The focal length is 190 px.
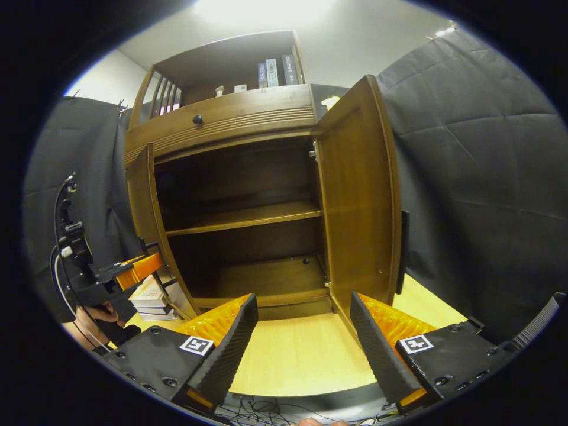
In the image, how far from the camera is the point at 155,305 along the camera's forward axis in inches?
20.13

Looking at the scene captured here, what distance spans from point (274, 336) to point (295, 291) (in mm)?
188

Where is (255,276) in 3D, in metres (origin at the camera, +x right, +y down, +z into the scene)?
(-0.120, 0.292, 0.738)

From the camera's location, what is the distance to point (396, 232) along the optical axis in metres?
0.166

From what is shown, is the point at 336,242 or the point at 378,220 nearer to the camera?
the point at 378,220

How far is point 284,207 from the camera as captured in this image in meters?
0.603

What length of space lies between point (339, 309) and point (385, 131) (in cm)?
47.7

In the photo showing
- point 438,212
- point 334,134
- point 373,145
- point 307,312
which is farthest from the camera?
point 438,212

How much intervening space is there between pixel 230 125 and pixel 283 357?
689mm

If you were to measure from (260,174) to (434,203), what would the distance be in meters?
0.874

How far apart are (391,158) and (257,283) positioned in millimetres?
666

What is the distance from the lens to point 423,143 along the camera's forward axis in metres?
0.725

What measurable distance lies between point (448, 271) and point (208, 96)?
159.5 cm

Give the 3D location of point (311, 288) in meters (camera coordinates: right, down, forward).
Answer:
(0.088, 0.288, 0.588)

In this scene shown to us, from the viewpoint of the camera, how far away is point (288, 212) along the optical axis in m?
0.523

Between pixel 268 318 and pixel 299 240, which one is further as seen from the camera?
pixel 299 240

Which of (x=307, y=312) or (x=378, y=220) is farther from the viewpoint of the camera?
(x=307, y=312)

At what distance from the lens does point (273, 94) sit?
0.391 meters

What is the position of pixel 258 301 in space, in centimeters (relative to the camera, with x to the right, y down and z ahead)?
(-8.8, 32.3, 55.3)

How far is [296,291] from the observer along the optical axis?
1.906 ft

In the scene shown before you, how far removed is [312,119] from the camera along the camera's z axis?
0.401m

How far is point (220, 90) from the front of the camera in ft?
1.883

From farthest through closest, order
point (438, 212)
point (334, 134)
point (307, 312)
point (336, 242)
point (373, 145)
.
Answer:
point (438, 212), point (307, 312), point (336, 242), point (334, 134), point (373, 145)
